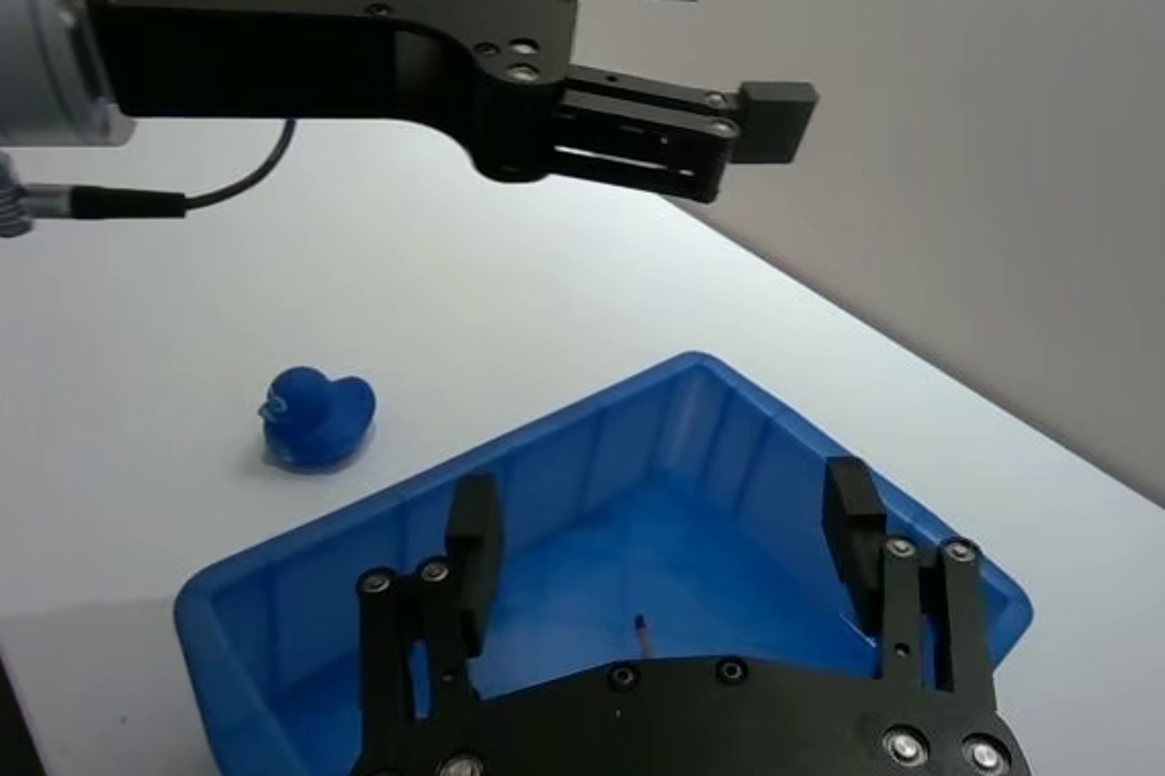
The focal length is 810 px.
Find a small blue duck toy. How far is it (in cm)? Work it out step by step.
Pixel: (314, 416)
Edge pixels: (261, 411), (367, 433)
Span in pixels = √((367 - 261)² + (433 - 411)²) = 108 px
Actual span ≈ 4.8 cm
Distance = focal length × actual span / span in pixels = 810 × 4.8 / 108 = 36.0 cm
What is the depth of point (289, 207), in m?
0.56
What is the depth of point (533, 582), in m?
0.33
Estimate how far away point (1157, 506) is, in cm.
46.7
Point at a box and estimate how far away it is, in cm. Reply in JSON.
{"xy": [600, 461], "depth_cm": 35.1}
